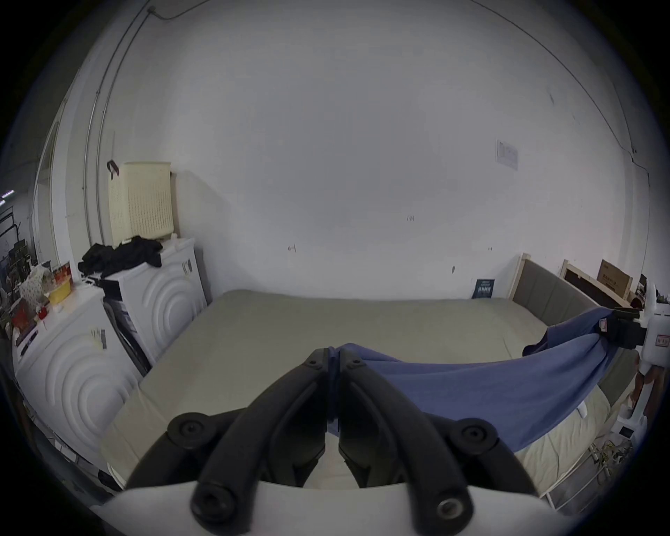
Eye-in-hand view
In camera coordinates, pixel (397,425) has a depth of 0.05 m.
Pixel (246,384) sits 0.54 m from the camera.
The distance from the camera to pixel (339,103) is 0.79 m.
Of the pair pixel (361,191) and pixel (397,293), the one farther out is pixel (397,293).
